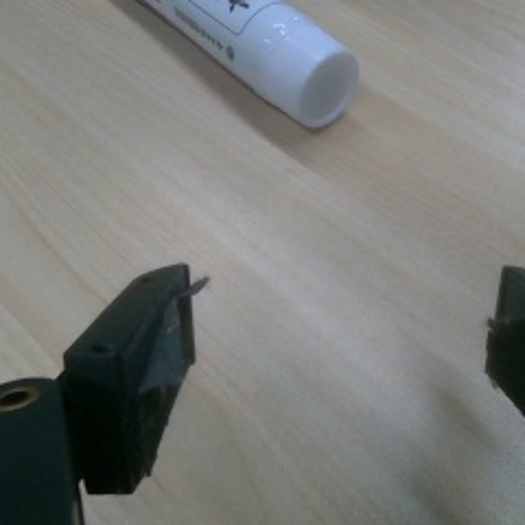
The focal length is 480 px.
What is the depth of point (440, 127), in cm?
17.0
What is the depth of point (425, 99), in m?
0.18
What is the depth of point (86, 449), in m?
0.07
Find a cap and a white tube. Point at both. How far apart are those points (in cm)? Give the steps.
Cap: at (307, 68), depth: about 14.8 cm
White tube: at (270, 44), depth: about 15.2 cm
Difference in the image plane: about 1.5 cm
Depth difference = 15.2 - 14.8 = 0.4 cm
Straight-line distance = sqrt(difference in the image plane^2 + depth difference^2) = sqrt(1.5^2 + 0.4^2) = 1.6 cm
